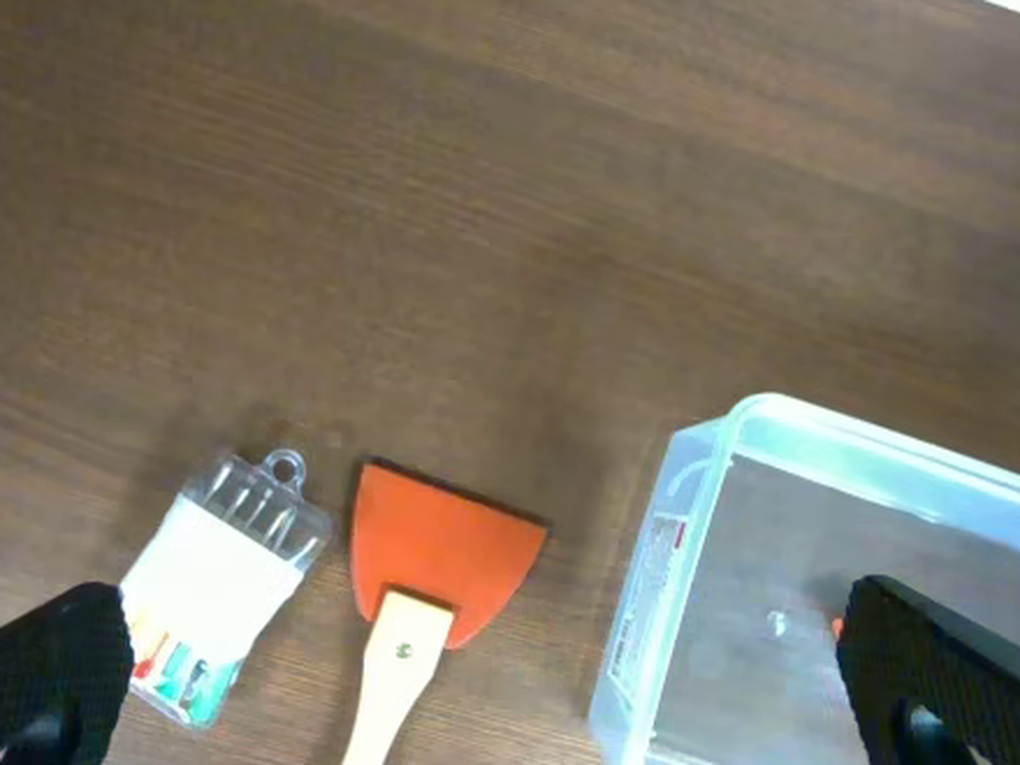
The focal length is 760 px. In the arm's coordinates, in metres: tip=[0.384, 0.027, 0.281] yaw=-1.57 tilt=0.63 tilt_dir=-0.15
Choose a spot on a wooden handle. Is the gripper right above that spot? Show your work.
Wooden handle: pixel (409, 634)
Spot straight below the gripper: (424, 515)
Gap right in the image: about -0.005 m
Gap up in the image: about -0.055 m
Image right, in the arm's axes = (cos(yaw), sin(yaw)) = (cos(-1.57), sin(-1.57)) = (0.001, -1.000)
Image up, in the arm's axes = (-sin(yaw), cos(yaw)) = (1.000, 0.001)
Move = gap right * image right + gap up * image up = -0.005 * (0.001, -1.000) + (-0.055) * (1.000, 0.001) = (-0.055, 0.005) m
Goal = tip + move = (0.384, 0.027) + (-0.055, 0.005) = (0.329, 0.032) m
Distance to move = sqrt((-0.055)^2 + 0.005^2) = 0.055 m
Lined up (within 0.02 m)? 0.055 >= 0.02, so no
